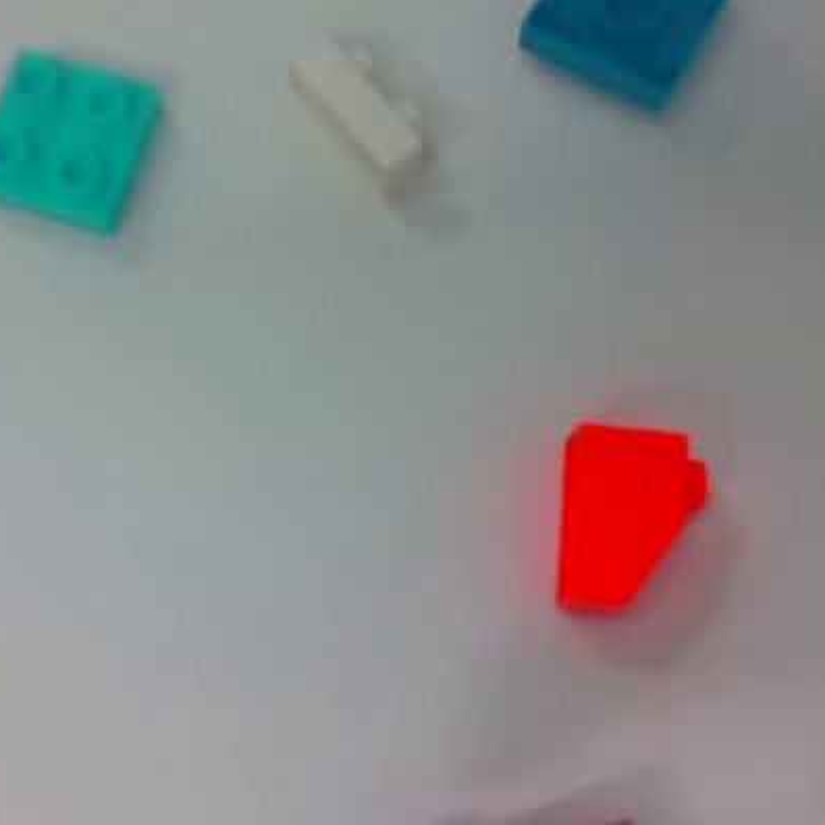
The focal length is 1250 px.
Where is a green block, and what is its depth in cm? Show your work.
Pixel: (61, 150)
Opposite edges: (40, 212), (88, 68)
Apparent size = √((88 − 40)² + (212 − 68)²) = 152 px
Actual size ≈ 3.2 cm
Depth = focal length × actual size ÷ apparent size = 1250 × 3.2 ÷ 152 = 26.3 cm
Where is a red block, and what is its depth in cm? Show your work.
Pixel: (634, 487)
Opposite edges: (627, 601), (638, 429)
Apparent size = √((638 − 627)² + (601 − 429)²) = 172 px
Actual size ≈ 2.9 cm
Depth = focal length × actual size ÷ apparent size = 1250 × 2.9 ÷ 172 = 21.1 cm
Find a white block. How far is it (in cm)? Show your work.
Pixel: (333, 77)
Opposite edges: (310, 50), (418, 171)
Apparent size = √((418 − 310)² + (171 − 50)²) = 162 px
Actual size ≈ 3.3 cm
Depth = focal length × actual size ÷ apparent size = 1250 × 3.3 ÷ 162 = 25.5 cm
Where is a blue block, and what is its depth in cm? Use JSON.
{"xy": [624, 15], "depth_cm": 24.7}
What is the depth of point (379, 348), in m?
0.24
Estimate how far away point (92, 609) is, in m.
0.23
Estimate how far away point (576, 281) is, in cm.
24.3
